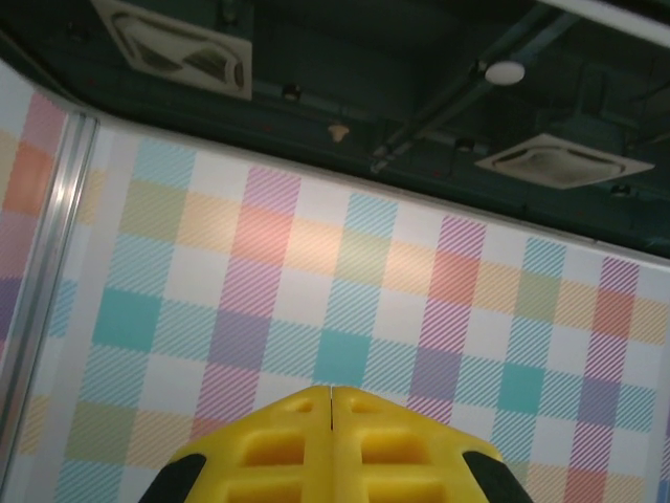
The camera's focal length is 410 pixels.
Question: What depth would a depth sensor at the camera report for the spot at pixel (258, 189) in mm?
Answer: ~670 millimeters

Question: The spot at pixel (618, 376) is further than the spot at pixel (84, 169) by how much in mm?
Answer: ~186 millimeters

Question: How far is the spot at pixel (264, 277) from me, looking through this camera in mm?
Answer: ~670 millimeters

